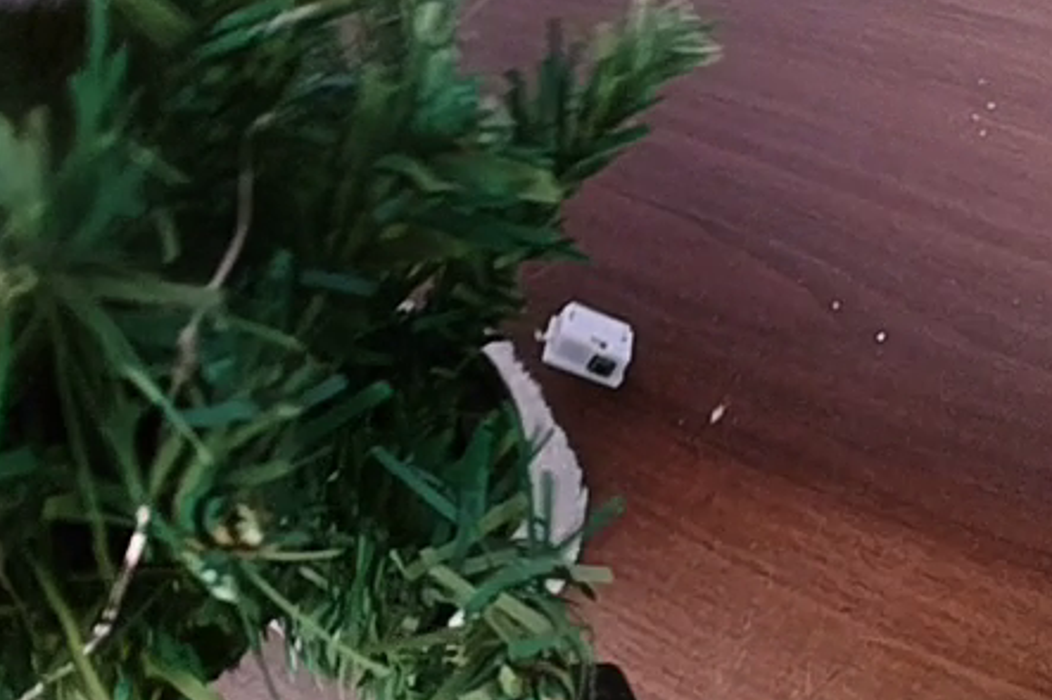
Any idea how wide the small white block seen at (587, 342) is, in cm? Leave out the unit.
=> 3.1
